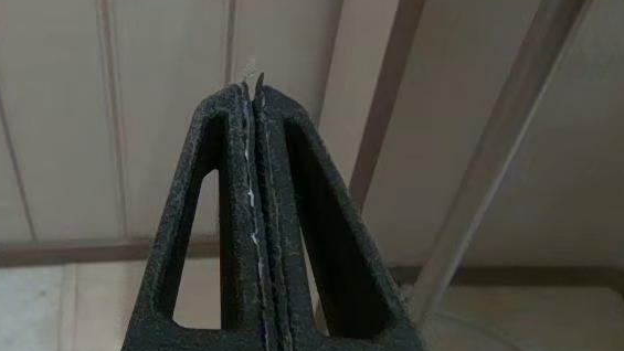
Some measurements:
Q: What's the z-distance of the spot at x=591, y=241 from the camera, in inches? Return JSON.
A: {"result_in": 40.1}
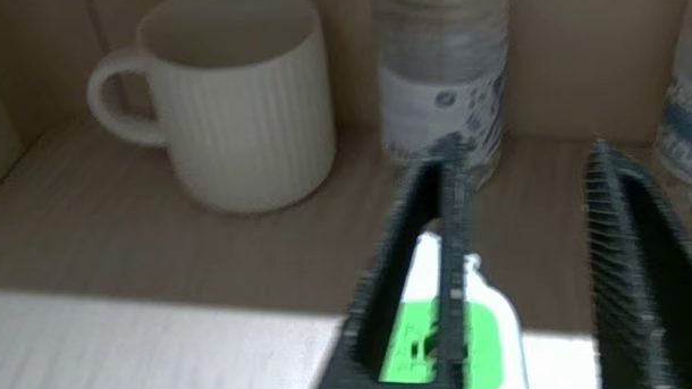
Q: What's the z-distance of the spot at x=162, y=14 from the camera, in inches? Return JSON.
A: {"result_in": 16.2}
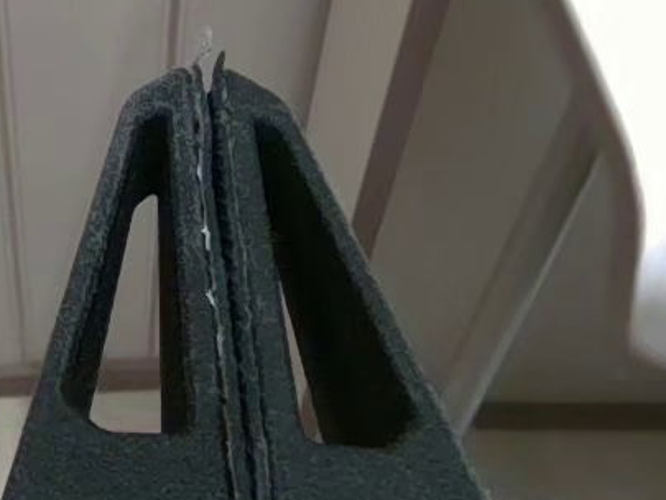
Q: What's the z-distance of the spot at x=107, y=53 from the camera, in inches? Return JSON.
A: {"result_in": 28.8}
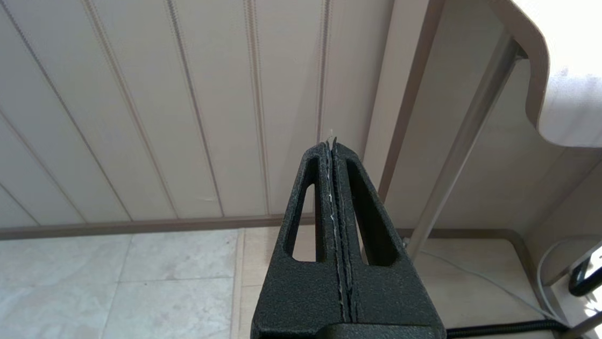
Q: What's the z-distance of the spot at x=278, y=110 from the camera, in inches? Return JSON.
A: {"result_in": 27.6}
